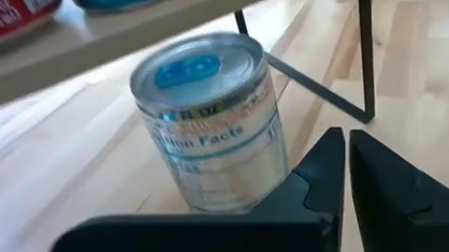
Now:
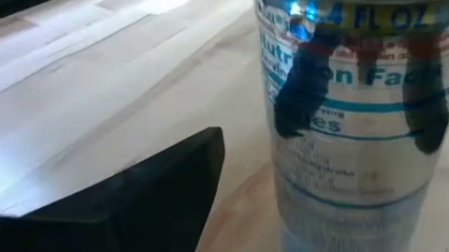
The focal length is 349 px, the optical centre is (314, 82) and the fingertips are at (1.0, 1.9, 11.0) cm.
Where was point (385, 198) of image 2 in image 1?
[246, 201]
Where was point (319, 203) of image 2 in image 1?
[209, 212]
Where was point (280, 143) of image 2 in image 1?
[176, 182]
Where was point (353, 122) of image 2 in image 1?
[203, 165]
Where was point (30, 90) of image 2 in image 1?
out of view
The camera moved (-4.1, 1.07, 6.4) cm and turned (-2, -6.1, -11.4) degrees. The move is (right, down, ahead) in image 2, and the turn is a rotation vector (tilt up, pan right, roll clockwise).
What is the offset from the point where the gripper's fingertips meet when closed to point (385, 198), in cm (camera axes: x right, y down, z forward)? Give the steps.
Match in image 1: (246, 201)
Lens distortion: small
Corrected for the turn = (246, 201) rotated by (2, 6.1, 11.4) degrees = (264, 174)
Disparity in x = 264 − 385 = -121 px
Pixels from centre = 264 − 314 = -50 px
Depth = (focal length × move right − pixels from centre × move ahead) ÷ disparity = (349 × (-4.1) − (-50) × 6.4) ÷ (-121) = (-1430.9 − (-320)) ÷ (-121) = -1110.9 ÷ (-121) = 9.2 cm
Right of the camera = (x − centre x) × depth ÷ focal length = (385 − 314) × 9.2 ÷ 349 = 1.9 cm
Down from the camera = (y − centre y) × depth ÷ focal length = (198 − 82) × 9.2 ÷ 349 = 3.1 cm
From the fingertips = (right, down, depth) − fingertips = (1.9, 3.1, 9.2) − (1.0, 1.9, 11.0) = (0.9, 1.2, -1.8) cm
Would closing now pinch that exact spot? yes
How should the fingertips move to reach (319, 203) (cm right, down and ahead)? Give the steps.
Match in image 1: (209, 212)
Lens distortion: small
Corrected for the turn = (209, 212) rotated by (2, 6.1, 11.4) degrees = (228, 176)
Disparity in x = 228 − 319 = -91 px
Pixels from centre = 228 − 314 = -86 px
Depth = (focal length × move right − pixels from centre × move ahead) ÷ disparity = (349 × (-4.1) − (-86) × 6.4) ÷ (-91) = (-1430.9 − (-550.4)) ÷ (-91) = -880.5 ÷ (-91) = 9.7 cm
Right of the camera = (x − centre x) × depth ÷ focal length = (319 − 314) × 9.7 ÷ 349 = 0.1 cm
Down from the camera = (y − centre y) × depth ÷ focal length = (203 − 82) × 9.7 ÷ 349 = 3.4 cm
From the fingertips = (right, down, depth) − fingertips = (0.1, 3.4, 9.7) − (1.0, 1.9, 11.0) = (-0.9, 1.5, -1.3) cm
Would closing now pinch that exact spot? yes
